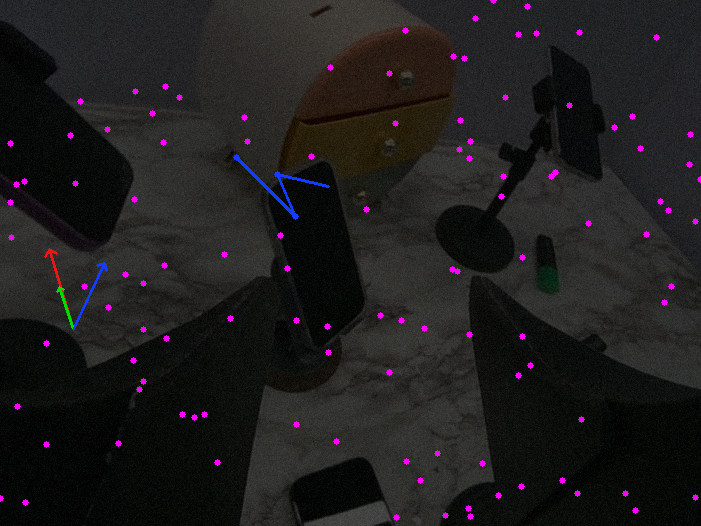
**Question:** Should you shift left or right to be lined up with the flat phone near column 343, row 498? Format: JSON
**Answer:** {"estimate": "left"}

